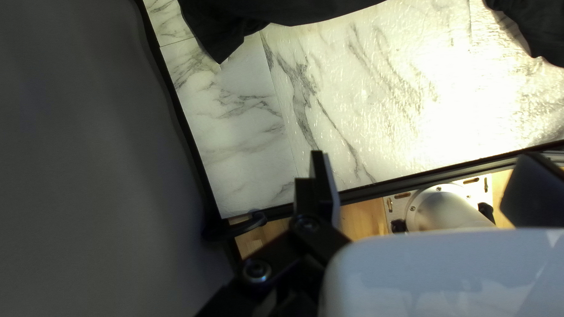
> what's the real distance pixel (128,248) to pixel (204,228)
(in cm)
21.2 centimeters
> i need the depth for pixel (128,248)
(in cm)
37.0 centimeters
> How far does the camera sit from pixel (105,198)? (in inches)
13.7 inches
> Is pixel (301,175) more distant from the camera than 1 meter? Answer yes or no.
no
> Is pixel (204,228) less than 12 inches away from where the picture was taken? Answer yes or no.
no
